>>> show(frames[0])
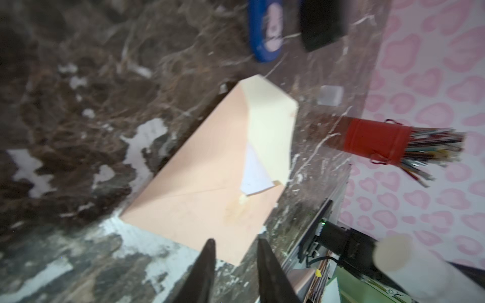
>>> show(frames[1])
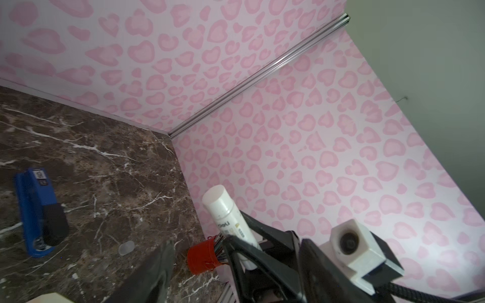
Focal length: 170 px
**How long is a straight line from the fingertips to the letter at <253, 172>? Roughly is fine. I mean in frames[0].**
86 mm

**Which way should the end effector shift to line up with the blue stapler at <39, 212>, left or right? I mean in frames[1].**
left

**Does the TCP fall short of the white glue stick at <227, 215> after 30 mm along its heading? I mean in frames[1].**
yes

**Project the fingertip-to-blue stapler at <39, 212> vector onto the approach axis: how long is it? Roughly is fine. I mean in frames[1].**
166 mm

